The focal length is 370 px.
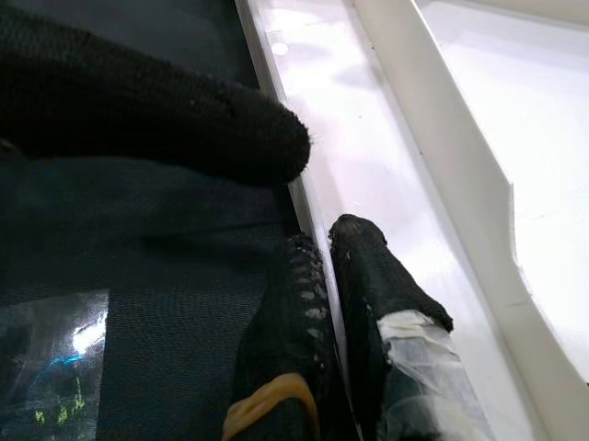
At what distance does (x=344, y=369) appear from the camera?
7.2 cm

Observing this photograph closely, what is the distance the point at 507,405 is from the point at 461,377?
0.231ft

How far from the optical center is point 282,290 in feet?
0.224

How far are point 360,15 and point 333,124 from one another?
7.3 cm

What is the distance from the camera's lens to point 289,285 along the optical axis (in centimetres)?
7.0

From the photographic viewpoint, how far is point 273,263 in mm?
81

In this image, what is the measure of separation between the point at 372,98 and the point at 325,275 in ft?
0.339

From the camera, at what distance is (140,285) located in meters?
0.119

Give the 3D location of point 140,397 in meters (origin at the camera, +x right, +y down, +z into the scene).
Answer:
(-0.043, 0.051, 0.104)

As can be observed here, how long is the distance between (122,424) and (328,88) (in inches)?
5.41

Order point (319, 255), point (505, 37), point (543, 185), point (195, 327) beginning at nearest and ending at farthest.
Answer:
point (319, 255) < point (195, 327) < point (543, 185) < point (505, 37)

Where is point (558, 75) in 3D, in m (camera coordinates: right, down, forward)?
(0.148, -0.079, 0.205)

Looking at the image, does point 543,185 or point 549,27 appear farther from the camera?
point 549,27

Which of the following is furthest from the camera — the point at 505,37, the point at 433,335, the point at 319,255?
the point at 505,37

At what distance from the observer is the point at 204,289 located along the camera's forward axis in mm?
124

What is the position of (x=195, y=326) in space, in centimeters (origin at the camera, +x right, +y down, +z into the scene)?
(-3.0, 3.4, 11.6)

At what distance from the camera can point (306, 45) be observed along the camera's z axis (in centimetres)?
16.6

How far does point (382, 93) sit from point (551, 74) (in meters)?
0.120

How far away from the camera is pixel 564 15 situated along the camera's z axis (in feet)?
0.742

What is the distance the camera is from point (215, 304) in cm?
12.2

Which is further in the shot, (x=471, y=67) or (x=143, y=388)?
(x=471, y=67)

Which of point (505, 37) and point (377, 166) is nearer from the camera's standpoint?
point (377, 166)

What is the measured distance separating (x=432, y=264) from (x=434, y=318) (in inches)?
2.71
